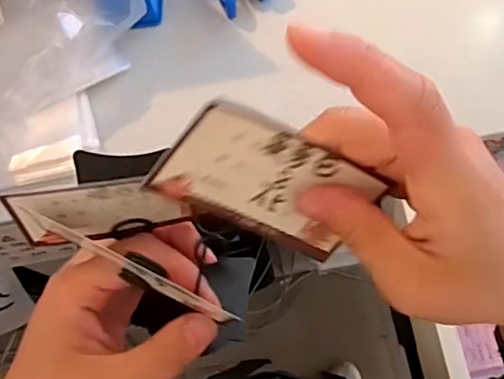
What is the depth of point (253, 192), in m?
0.21
